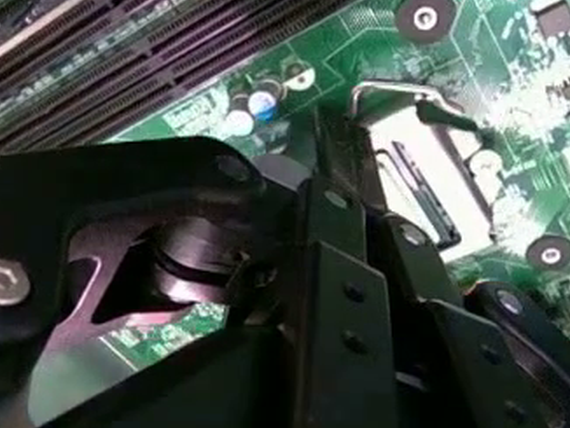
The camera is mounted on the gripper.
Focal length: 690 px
Do you think pixel (481, 392) or pixel (242, 210) is closer to the camera? Reply in plain English.
Answer: Weighing pixel (481, 392) against pixel (242, 210) for camera distance, the nearer is pixel (481, 392).
Is pixel (34, 175) set back farther from the camera than pixel (102, 93)? (Y/N)
Answer: N
How far is the socket @ (420, 152) located from pixel (481, 392)? Round it. Reply in plain English.
Answer: Straight-line distance, the socket @ (420, 152) to pixel (481, 392): 3 inches.
Pixel (102, 20) — depth? Round it. Reply in plain English.
Answer: Looking through the camera, pixel (102, 20) is about 5 inches away.
how far apart pixel (102, 93) and pixel (34, 175)
Round it. Reply in plain English.
Answer: The vector from pixel (102, 93) to pixel (34, 175) has a length of 3 inches.
What's the depth of the socket @ (420, 152) in this frame? Round it. Reply in plain English.
Answer: In camera coordinates, the socket @ (420, 152) has a depth of 6 inches.
